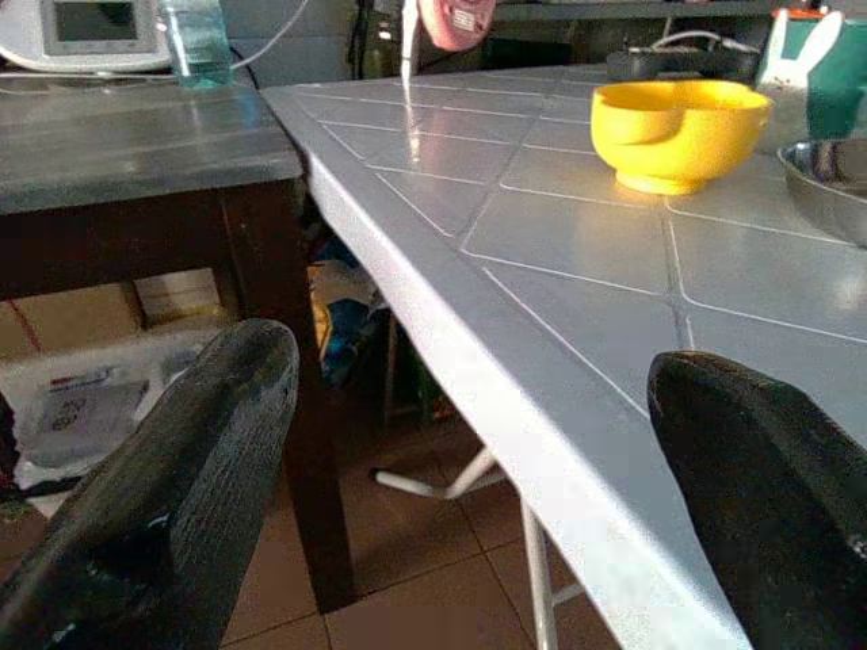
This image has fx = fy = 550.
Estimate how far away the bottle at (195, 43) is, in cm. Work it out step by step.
Real span ≈ 6.7 cm
Endpoints: (168, 43), (228, 43)
Apparent span = 228 - 168 = 60 px
Distance from the camera = focal length · real span / apparent span = 550 · 6.7 / 60 = 61.4 cm
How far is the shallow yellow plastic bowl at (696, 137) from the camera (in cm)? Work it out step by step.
Real span ≈ 9.9 cm
Endpoints: (592, 137), (757, 137)
Apparent span = 757 - 592 = 165 px
Distance from the camera = focal length · real span / apparent span = 550 · 9.9 / 165 = 33.0 cm
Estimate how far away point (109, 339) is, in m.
0.940
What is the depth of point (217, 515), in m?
0.067
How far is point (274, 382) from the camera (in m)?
0.088
